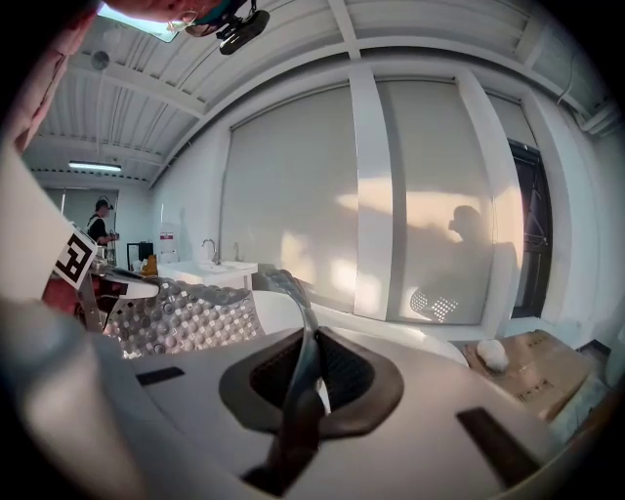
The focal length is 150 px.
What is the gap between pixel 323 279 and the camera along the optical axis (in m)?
1.176

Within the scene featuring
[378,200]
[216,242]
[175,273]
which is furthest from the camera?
[216,242]

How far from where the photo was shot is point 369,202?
847mm

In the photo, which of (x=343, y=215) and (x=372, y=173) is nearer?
(x=372, y=173)

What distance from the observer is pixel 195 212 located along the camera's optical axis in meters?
1.644

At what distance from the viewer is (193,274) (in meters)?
0.849

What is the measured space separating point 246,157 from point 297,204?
3.175ft

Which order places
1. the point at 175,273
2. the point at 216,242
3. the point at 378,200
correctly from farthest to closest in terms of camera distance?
the point at 216,242 → the point at 175,273 → the point at 378,200

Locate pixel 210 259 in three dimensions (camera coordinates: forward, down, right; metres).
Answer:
(1.547, 0.052, -1.200)

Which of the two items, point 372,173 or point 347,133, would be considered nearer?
point 372,173

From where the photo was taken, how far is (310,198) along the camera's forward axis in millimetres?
1176

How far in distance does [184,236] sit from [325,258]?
2.176 meters

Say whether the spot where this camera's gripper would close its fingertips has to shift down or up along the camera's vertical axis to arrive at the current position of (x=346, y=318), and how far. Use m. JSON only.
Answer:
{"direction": "down", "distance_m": 0.363}

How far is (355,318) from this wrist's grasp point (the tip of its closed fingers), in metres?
0.899

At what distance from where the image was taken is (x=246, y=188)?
145.1cm

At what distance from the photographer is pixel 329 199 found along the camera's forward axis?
1113 mm

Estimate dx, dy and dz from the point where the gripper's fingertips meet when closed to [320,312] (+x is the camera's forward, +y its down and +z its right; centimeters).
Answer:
(86.8, 34.7, 6.8)

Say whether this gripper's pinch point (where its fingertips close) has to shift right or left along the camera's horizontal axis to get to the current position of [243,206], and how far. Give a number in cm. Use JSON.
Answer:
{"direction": "left", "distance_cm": 73.1}

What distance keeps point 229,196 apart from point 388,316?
2.018 meters

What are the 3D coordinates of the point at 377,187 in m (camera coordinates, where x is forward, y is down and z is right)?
(0.819, -0.419, 0.404)

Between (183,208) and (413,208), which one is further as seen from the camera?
(183,208)

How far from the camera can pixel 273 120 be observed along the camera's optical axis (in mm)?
1279

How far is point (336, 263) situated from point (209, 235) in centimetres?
151.9

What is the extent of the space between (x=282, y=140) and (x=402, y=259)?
153.3 cm

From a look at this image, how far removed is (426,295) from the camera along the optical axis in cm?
86.7

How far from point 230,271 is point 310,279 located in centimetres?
63.1

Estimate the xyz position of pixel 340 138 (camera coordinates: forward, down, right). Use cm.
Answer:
(103.6, -97.9, 23.8)
